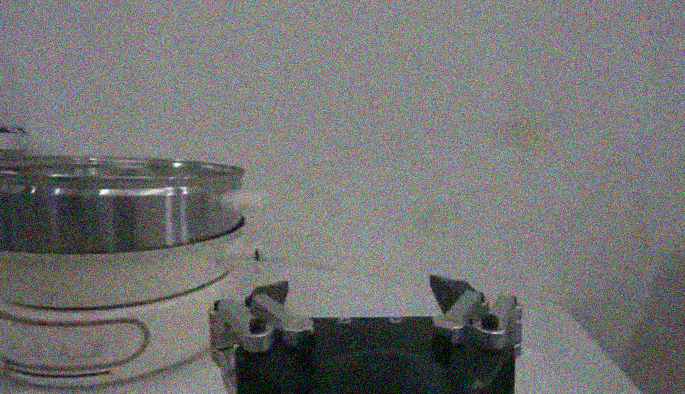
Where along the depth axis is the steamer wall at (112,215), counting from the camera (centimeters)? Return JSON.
{"result_cm": 33.9}
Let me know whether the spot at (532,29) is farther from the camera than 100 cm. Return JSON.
{"result": false}
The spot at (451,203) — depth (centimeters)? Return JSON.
{"result_cm": 67.9}
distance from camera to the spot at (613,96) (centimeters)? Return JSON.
{"result_cm": 59.4}
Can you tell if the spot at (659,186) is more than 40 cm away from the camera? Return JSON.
{"result": true}
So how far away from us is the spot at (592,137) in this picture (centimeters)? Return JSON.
{"result_cm": 61.2}
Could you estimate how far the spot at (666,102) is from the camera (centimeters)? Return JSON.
{"result_cm": 58.1}
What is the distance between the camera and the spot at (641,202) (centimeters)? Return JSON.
{"result_cm": 61.5}
